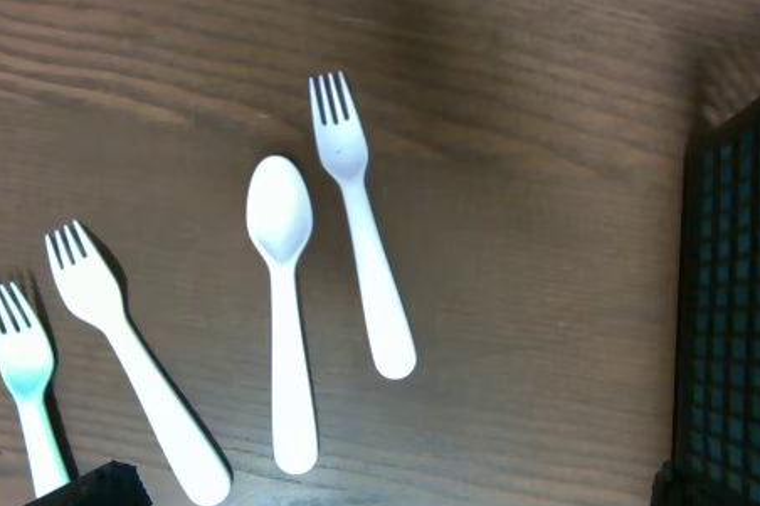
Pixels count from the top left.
If I tell the robot to shift its gripper leftward in the camera frame, will that help it reach the small fork located at (88, 284)? Format: JSON

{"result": "yes"}

Copying the photo's arrangement of the small fork located at (88, 284) and the slim fork located at (338, 126) onto a shelf, which side would the slim fork located at (338, 126) occupy, left or right? Format: JSON

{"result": "right"}

After rotating the image 180 degrees, would the small fork located at (88, 284) be shown higher than the slim fork located at (338, 126)? Format: JSON

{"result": "yes"}

